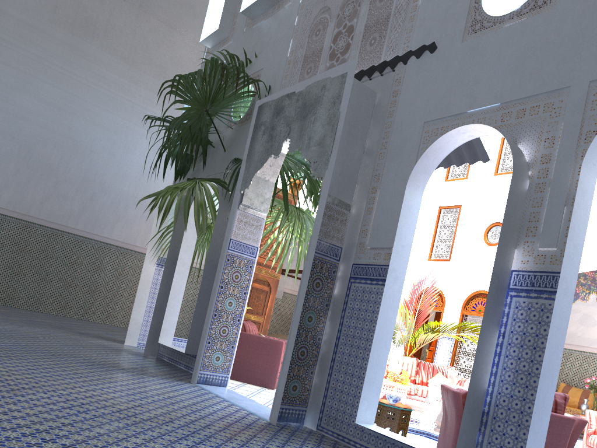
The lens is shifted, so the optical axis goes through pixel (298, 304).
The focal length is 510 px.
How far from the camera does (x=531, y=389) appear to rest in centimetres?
224

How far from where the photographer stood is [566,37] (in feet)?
8.05

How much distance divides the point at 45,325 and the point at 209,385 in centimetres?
302

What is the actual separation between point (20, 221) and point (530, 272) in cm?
758

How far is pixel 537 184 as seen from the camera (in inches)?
95.3

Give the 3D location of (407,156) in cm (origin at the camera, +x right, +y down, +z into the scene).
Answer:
(67, -91, 313)

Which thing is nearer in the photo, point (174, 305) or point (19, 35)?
point (174, 305)

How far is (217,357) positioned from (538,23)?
10.1ft

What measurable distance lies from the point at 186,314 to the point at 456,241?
4.94 metres

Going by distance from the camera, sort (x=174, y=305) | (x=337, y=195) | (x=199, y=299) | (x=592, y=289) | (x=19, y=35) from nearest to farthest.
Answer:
(x=337, y=195) < (x=199, y=299) < (x=174, y=305) < (x=592, y=289) < (x=19, y=35)

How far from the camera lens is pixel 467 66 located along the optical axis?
2.90 m

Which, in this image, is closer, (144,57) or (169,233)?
(169,233)

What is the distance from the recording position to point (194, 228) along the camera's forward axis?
5.30 m

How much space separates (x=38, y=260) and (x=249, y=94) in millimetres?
4808

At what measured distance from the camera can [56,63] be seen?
7789 mm

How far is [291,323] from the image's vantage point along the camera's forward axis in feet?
10.6

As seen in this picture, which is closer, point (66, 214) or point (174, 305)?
point (174, 305)

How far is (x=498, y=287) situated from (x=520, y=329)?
0.71 ft

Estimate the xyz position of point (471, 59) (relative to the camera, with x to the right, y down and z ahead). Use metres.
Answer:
(0.98, -1.39, 2.89)

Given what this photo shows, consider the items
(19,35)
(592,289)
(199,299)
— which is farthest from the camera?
(19,35)

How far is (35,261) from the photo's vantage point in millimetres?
7870

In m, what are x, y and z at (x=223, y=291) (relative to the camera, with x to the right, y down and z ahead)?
(-0.61, -0.11, 4.15)

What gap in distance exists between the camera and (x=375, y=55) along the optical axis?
3604mm
